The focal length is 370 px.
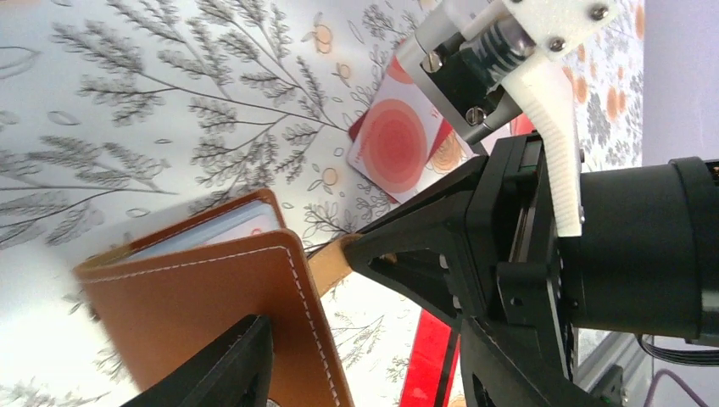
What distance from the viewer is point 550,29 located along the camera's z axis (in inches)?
3.19

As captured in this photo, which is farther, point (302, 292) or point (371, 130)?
point (371, 130)

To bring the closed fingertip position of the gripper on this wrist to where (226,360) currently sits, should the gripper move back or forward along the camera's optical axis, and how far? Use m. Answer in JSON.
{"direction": "back", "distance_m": 0.027}

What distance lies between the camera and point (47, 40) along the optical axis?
11.3 cm

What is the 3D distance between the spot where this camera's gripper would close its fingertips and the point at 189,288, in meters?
0.048

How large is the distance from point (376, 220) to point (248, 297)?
4.18 inches

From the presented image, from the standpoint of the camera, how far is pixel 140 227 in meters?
0.132

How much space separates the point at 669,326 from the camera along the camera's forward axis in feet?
0.347

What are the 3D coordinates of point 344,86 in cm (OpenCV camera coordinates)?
(-0.8, -6.0, 18.9)

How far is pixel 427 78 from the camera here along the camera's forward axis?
0.105 metres

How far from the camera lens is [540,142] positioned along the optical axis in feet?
0.484

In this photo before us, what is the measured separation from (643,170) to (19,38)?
19.8 centimetres

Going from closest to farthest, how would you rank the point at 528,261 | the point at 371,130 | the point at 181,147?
the point at 528,261 < the point at 181,147 < the point at 371,130

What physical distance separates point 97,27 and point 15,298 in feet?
0.295

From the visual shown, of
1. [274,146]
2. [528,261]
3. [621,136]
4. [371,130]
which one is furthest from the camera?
[621,136]

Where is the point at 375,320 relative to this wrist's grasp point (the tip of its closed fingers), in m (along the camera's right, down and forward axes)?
(0.006, 0.033, 0.115)

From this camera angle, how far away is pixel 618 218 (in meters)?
0.109

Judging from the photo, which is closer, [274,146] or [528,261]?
[528,261]

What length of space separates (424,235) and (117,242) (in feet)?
0.359

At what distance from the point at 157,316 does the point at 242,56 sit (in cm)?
10.6

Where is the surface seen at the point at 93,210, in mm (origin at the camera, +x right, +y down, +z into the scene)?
(-90, 3, 123)

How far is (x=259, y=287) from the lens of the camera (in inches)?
3.38

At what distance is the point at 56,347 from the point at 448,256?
13.4 cm

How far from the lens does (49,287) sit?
116mm

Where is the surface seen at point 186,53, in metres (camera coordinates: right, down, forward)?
(-0.067, -0.057, 0.140)

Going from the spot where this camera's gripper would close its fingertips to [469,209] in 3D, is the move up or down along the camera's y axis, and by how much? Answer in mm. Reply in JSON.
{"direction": "up", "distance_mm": 32}

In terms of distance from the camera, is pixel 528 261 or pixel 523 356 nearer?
pixel 523 356
